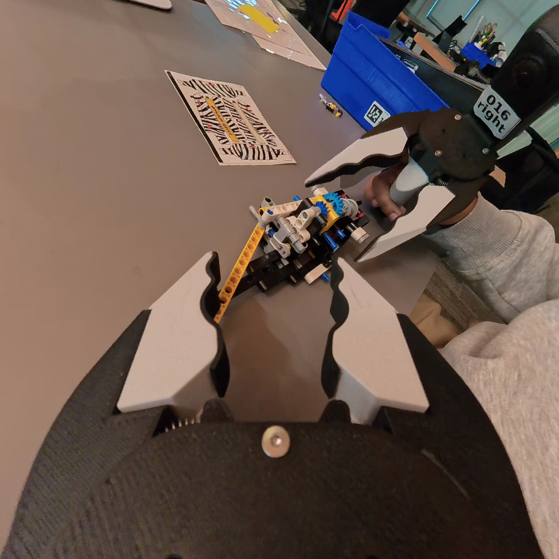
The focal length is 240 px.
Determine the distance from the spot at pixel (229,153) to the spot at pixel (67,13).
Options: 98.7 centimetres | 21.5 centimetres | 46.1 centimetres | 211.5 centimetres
21.5 centimetres
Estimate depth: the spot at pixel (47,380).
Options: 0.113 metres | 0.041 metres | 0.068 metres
0.113 metres
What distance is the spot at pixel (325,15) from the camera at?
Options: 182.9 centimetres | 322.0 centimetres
182.9 centimetres
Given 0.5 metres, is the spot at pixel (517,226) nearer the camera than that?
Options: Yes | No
Yes
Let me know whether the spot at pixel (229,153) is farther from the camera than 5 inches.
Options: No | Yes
Yes
